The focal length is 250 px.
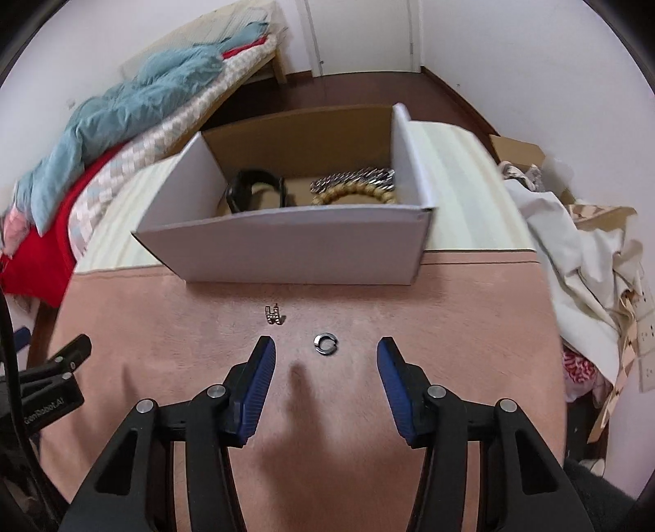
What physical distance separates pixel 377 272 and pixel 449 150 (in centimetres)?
19.2

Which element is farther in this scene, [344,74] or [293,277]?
[344,74]

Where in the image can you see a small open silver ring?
(326, 343)

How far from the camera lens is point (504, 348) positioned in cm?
12.9

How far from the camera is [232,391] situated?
0.07m

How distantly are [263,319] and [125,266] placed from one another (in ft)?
0.65

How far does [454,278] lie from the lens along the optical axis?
0.16 metres

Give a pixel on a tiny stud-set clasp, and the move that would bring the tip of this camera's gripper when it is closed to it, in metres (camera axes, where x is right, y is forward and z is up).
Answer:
[273, 315], offset (-0.036, 0.036, 0.011)

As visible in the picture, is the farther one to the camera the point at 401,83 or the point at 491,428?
the point at 401,83

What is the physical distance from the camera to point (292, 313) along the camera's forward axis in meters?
0.16

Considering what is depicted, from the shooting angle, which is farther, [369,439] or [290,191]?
[290,191]

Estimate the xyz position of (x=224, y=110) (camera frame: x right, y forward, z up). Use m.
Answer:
(-0.790, 1.541, 1.312)

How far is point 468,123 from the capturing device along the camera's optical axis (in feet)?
3.44

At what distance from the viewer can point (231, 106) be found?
5.140ft

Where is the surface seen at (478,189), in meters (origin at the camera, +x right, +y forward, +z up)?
(0.145, 0.197, 0.084)

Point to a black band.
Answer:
[254, 188]

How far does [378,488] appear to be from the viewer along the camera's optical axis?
0.10 metres

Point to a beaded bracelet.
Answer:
(352, 195)

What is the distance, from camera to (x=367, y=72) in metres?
1.64

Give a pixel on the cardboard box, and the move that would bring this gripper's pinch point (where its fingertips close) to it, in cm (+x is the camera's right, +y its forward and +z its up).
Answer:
[287, 246], offset (-2.2, 0.4, 5.4)

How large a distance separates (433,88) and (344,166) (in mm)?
1892

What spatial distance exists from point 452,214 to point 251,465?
0.768 feet
